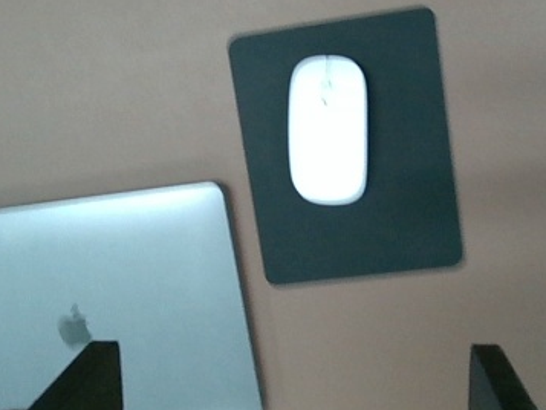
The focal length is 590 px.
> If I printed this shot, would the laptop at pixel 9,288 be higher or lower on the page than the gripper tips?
higher
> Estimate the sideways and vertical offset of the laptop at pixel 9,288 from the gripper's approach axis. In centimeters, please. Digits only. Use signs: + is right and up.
-26.9, -8.7
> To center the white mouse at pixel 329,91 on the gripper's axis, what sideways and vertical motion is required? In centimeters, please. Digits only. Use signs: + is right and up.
0.8, 8.2
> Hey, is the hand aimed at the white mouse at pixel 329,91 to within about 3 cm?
no
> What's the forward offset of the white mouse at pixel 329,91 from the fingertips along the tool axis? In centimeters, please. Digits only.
28.9
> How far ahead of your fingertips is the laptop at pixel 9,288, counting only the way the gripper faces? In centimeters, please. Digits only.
33.9
